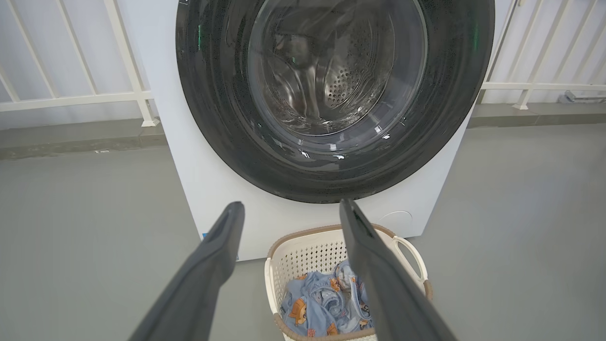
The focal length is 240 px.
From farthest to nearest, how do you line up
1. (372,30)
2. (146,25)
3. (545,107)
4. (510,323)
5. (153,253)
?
(545,107) → (153,253) → (510,323) → (372,30) → (146,25)

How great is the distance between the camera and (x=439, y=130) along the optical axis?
43.6cm

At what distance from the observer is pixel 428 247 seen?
25.95 inches

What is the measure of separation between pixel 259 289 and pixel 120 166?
0.891m

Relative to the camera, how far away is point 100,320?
49.2 centimetres

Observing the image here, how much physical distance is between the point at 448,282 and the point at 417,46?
0.529 m

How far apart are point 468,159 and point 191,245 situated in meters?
1.160

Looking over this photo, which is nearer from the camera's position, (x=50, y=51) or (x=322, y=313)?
(x=322, y=313)

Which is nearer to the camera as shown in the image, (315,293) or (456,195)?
(315,293)

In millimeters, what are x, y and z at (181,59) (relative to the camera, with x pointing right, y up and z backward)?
(-165, 151, -319)

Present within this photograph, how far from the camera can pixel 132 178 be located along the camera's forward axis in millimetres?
949

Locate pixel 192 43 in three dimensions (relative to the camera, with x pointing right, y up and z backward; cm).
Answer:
(-14.7, 16.8, -31.0)

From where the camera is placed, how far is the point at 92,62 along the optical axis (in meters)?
1.031

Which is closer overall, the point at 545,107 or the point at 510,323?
the point at 510,323

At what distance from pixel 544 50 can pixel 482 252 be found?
54.88 inches

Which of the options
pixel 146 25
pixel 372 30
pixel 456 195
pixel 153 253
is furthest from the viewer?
pixel 456 195

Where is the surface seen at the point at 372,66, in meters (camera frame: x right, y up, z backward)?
(0.127, 0.190, -0.435)

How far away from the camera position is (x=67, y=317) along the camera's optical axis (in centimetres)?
49.3

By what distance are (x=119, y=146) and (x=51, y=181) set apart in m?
0.312

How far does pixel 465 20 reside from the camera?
0.341 metres

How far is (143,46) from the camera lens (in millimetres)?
319

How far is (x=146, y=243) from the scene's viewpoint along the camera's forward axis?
0.672 metres

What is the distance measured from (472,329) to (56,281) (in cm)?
96.3
